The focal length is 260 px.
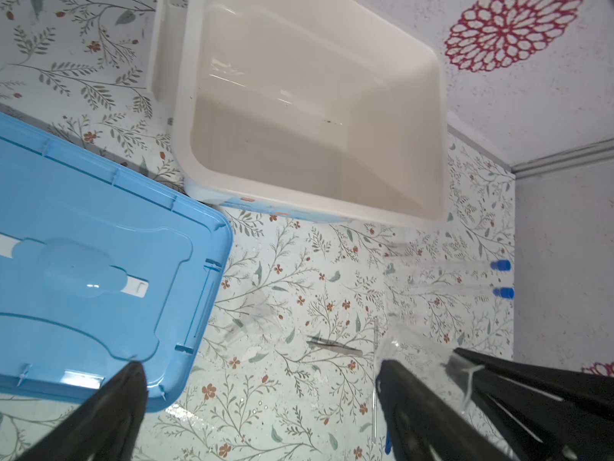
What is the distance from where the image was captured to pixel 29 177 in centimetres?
24.1

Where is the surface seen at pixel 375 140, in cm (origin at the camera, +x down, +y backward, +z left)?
(-13.8, -44.4, -10.7)

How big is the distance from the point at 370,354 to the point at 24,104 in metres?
0.605

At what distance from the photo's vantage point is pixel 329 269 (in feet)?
1.508

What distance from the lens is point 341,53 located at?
0.355 metres

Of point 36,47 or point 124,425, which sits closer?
point 124,425

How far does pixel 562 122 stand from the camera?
0.703 metres

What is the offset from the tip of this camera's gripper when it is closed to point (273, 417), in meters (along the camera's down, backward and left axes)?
(0.207, -0.286, 0.036)

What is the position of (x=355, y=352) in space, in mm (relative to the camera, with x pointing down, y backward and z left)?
(200, -472, -79)

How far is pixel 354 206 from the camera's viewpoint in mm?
270

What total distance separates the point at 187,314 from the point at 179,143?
224mm

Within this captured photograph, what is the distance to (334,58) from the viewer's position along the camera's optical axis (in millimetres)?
362

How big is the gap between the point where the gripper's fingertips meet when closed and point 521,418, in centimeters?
19.9

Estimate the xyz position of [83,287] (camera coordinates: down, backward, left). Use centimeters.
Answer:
(6.2, -26.0, 25.8)

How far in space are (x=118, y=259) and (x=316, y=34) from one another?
1.175 ft

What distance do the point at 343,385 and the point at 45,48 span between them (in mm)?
615

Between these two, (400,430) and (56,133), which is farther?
(56,133)

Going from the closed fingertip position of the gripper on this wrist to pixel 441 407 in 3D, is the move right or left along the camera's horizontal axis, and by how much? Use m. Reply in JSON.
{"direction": "right", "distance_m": 0.051}

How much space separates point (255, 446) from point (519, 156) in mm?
956

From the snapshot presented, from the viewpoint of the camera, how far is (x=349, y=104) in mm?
460

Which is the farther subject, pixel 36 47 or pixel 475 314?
pixel 475 314

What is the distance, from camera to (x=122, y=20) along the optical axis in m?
0.311

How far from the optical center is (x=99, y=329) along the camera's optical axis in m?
0.266

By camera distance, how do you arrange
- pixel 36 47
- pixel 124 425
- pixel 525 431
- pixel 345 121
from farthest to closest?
pixel 345 121 > pixel 36 47 > pixel 525 431 > pixel 124 425

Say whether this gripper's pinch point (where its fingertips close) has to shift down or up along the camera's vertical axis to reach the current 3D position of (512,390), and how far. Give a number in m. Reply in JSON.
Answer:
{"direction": "down", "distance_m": 0.044}

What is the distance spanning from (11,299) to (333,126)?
0.510 m

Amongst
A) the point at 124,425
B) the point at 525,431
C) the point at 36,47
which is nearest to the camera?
the point at 124,425
